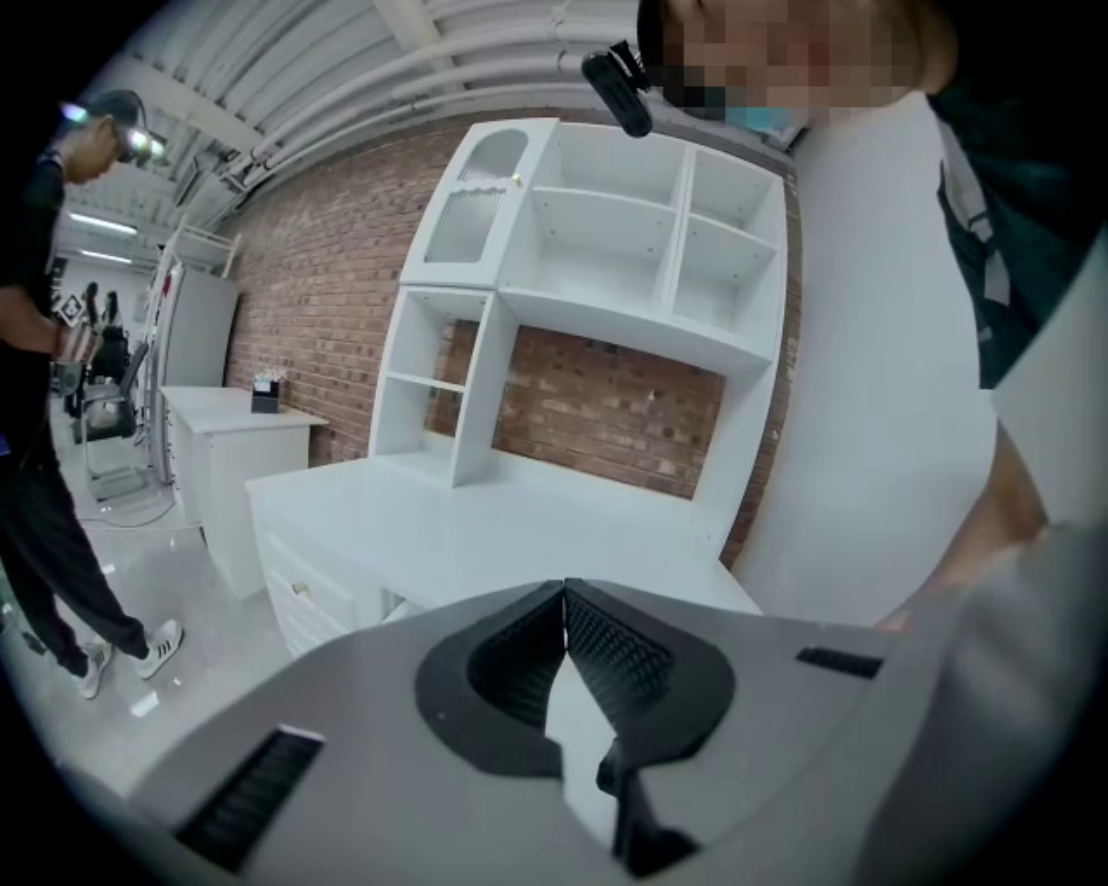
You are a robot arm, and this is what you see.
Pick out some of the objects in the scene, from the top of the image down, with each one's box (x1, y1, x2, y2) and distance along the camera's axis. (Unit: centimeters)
- white cabinet: [500, 187, 677, 315]; 75.7 cm
- white cabinet: [672, 216, 783, 360]; 68.1 cm
- white cabinet: [370, 287, 518, 486]; 63.4 cm

